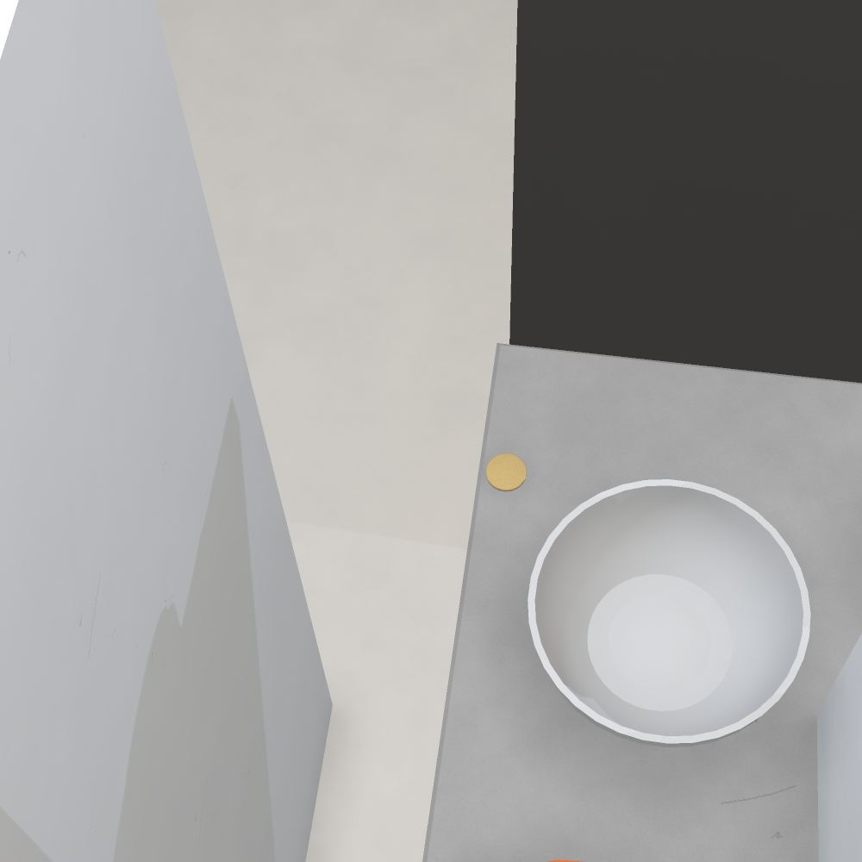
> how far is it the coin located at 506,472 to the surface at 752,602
~5.0 in.
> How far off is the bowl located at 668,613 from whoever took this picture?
~30.7 in.
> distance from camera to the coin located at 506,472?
~32.1 in.
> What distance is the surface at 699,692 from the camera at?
~30.0 in.
